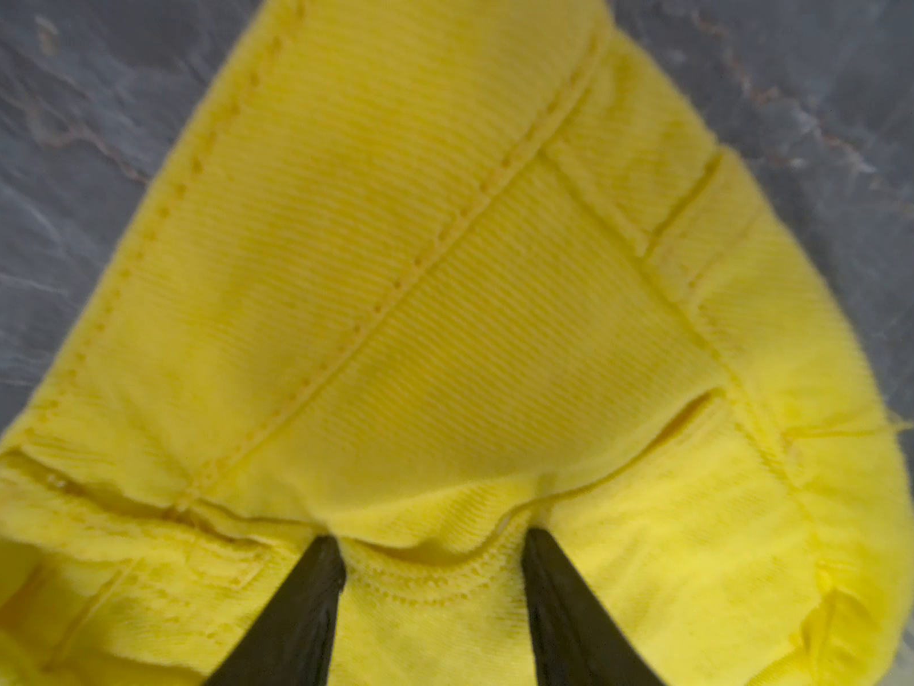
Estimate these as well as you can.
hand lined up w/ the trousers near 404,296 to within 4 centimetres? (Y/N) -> N
